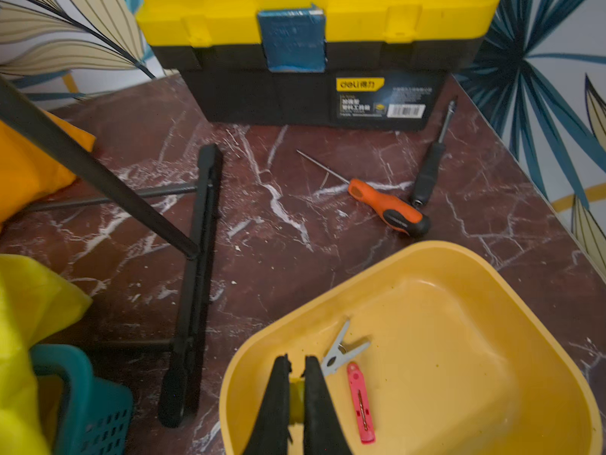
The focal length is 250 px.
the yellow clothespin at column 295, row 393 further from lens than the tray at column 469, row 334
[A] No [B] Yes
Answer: A
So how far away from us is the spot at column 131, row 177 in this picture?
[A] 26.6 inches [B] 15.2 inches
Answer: B
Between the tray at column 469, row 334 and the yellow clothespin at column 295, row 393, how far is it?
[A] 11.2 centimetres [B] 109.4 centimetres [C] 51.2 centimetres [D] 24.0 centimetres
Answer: D
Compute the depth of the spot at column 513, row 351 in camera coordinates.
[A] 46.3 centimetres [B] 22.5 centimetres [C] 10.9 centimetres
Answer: B
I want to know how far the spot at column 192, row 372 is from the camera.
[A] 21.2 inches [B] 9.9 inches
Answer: B
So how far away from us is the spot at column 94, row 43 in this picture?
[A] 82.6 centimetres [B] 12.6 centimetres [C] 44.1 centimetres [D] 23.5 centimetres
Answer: C
